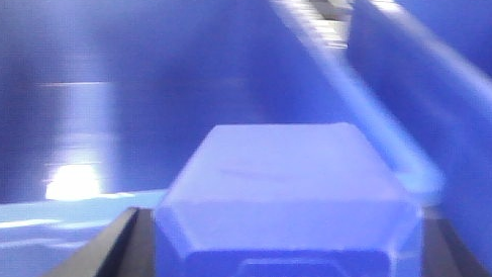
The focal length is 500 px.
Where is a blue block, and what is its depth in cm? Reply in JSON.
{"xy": [285, 204], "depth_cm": 8.3}
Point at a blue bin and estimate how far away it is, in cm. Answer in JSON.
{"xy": [104, 83], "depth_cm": 71.0}
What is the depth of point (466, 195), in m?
0.472
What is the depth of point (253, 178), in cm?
9.6
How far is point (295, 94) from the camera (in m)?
0.534
